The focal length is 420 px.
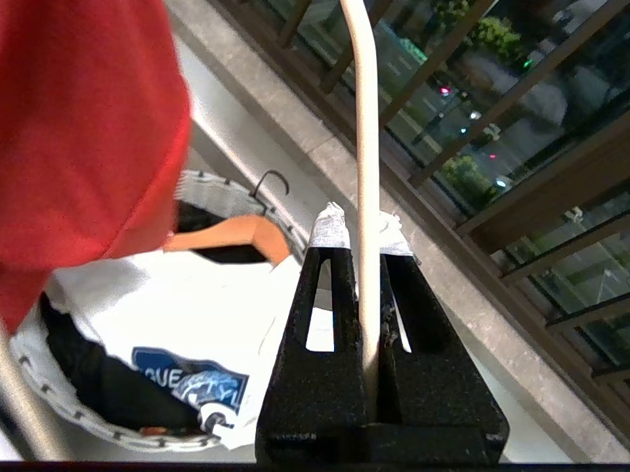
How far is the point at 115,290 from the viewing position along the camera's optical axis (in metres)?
0.486

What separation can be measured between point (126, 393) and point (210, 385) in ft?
0.398

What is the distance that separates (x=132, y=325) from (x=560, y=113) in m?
0.704

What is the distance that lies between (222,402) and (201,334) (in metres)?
0.081

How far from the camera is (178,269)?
511mm

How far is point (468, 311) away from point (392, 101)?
1.380 ft

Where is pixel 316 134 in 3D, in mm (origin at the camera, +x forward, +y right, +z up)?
(852, 5, 204)

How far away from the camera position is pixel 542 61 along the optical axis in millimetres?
647

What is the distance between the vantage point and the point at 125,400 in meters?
0.467

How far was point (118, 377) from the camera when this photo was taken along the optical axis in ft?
1.541

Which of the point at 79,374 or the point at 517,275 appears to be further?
the point at 517,275

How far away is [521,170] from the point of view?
0.752 m

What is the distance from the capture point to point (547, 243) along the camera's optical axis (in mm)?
767

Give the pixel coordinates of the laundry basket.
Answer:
[62, 400]

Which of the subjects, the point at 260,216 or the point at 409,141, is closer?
the point at 260,216

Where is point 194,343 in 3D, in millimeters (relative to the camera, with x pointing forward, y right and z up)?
(457, -129, -115)

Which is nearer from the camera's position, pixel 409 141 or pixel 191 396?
pixel 191 396

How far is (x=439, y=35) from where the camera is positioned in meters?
0.719
